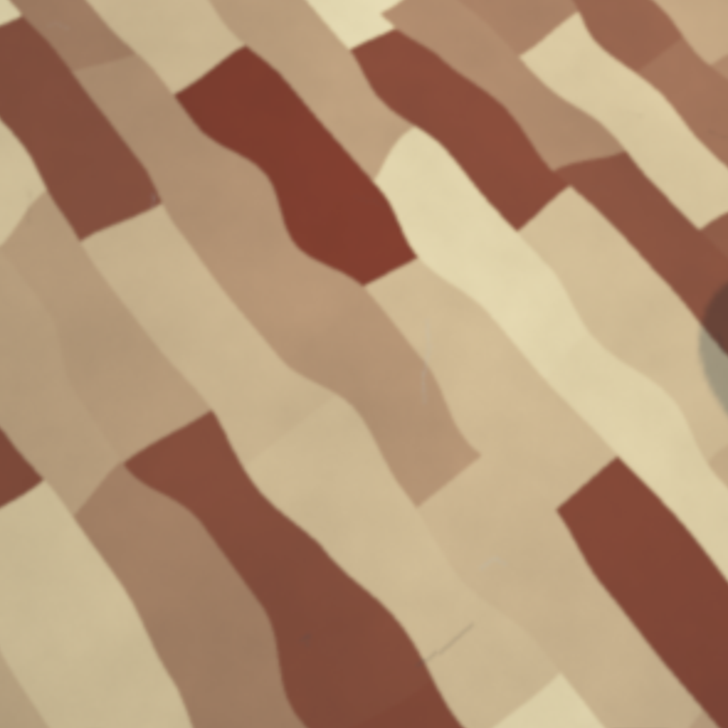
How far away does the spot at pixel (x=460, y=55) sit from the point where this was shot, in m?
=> Approximately 0.330 meters
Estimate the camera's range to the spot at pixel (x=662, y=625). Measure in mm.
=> Approximately 262 millimeters
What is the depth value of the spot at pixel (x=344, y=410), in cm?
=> Approximately 27.8 centimeters
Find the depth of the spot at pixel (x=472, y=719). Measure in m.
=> Approximately 0.249 meters
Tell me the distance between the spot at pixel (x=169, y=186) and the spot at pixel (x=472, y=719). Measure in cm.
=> Approximately 19.8 centimeters
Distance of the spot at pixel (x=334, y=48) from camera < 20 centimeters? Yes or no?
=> No
